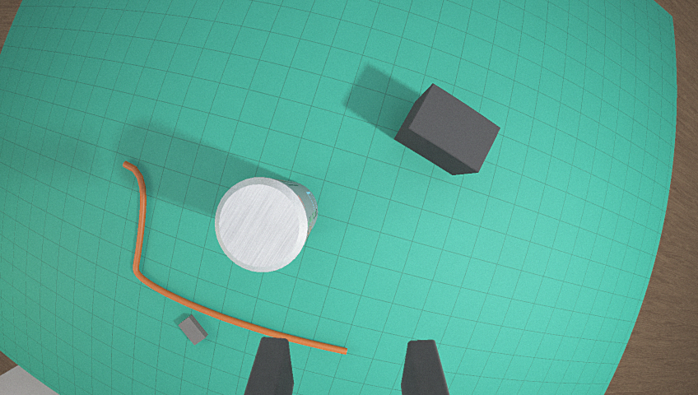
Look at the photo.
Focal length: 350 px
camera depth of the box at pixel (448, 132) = 10.1 in
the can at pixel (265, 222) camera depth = 7.1 in
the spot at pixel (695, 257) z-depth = 50.2 in
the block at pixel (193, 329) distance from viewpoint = 12.0 in
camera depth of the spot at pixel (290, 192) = 7.3 in
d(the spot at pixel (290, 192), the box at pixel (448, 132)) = 5.4 in
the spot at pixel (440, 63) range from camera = 12.5 in
